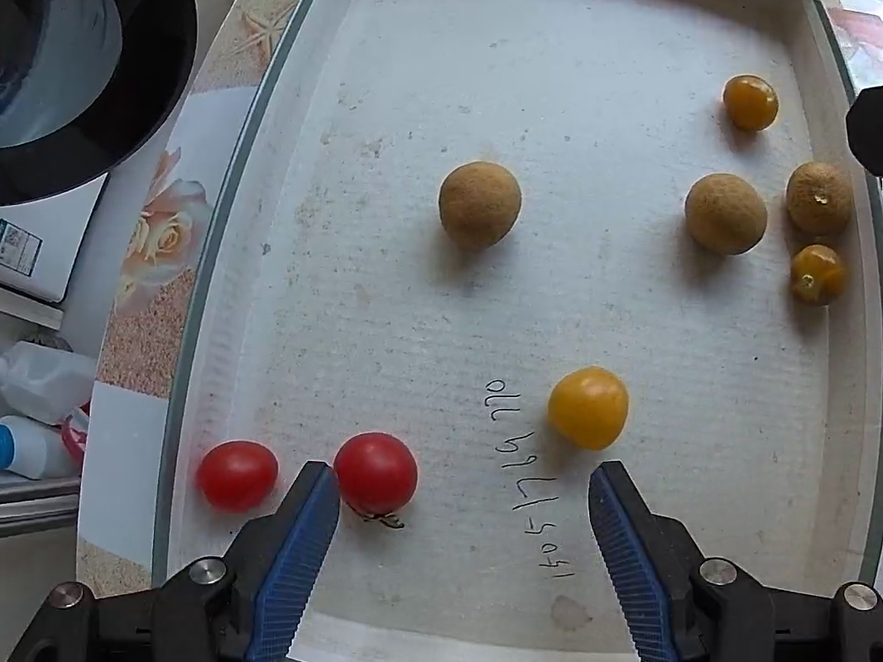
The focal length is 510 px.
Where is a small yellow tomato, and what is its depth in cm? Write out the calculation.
Position in the image: (589, 402)
Endpoints: (565, 437), (615, 375)
Size in the image = √((615 - 565)² + (437 - 375)²) = 80 px
Physical size ≈ 2.2 cm
Depth = focal length · physical size / size in the image = 510 · 2.2 / 80 = 14.0 cm
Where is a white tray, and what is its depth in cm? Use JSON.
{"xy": [566, 44], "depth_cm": 17.5}
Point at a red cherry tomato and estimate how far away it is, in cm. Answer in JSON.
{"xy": [235, 473], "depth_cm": 13.0}
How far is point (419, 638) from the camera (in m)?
0.136
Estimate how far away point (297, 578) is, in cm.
8.3
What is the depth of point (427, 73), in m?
0.173
